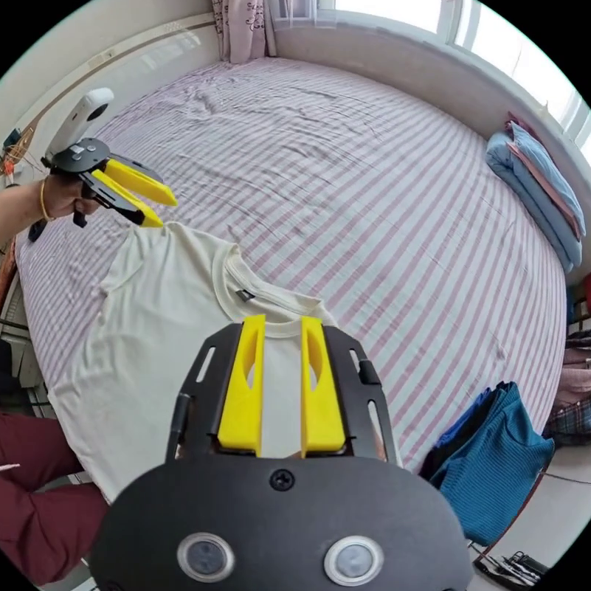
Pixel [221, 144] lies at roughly 53.0 centimetres from the camera.
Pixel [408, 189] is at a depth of 45.4 centimetres.
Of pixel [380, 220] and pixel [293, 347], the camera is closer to pixel [293, 347].
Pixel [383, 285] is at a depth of 37.1 centimetres.
